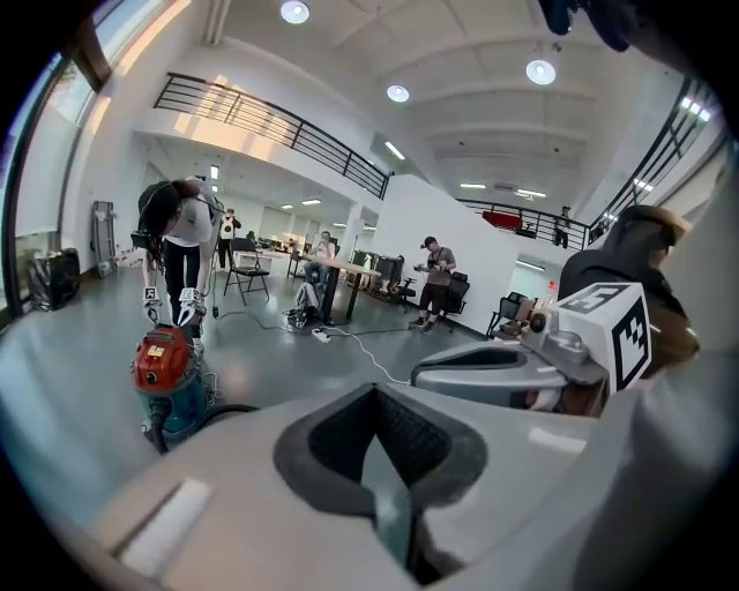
Q: Could you estimate how much farther the surface at 437,139 is from the camera than the surface at 345,164? No need to be exact.
A: The depth gap between the surface at 345,164 and the farther surface at 437,139 is 3 feet.
Q: Is distance camera to the surface at 475,182 smaller than 13 feet?
A: No
Q: Please determine how far apart the surface at 437,139 and the surface at 471,291 are. No need to be exact.
A: A straight line from the surface at 437,139 to the surface at 471,291 would be 19 feet long.
